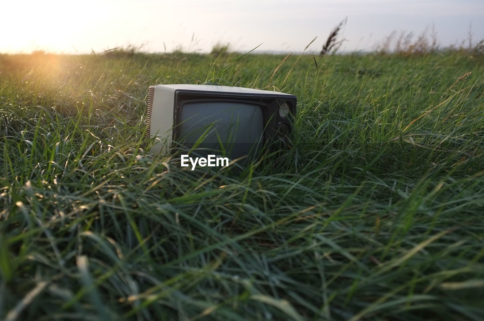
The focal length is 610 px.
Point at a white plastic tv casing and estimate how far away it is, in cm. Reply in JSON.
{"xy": [167, 107], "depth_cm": 188.9}
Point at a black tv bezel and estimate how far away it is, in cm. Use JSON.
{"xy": [242, 98], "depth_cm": 192.8}
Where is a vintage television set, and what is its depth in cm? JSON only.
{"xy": [219, 119], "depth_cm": 191.4}
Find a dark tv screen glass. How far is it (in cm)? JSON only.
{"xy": [221, 127], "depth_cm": 192.6}
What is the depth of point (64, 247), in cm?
149.8
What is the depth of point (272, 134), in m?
2.000
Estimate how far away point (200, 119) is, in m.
1.893
